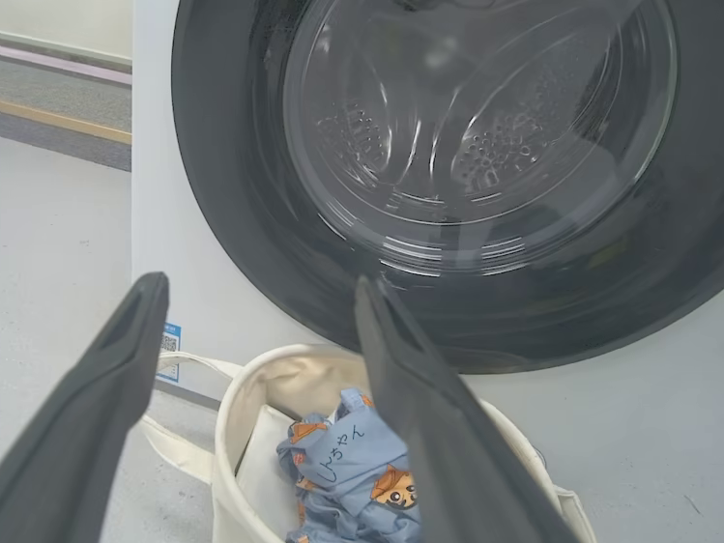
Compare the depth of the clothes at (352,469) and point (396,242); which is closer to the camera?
the clothes at (352,469)
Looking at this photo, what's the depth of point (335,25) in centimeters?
39.6 centimeters
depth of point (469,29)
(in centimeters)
39.3 centimeters
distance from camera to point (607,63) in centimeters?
38.5 centimeters
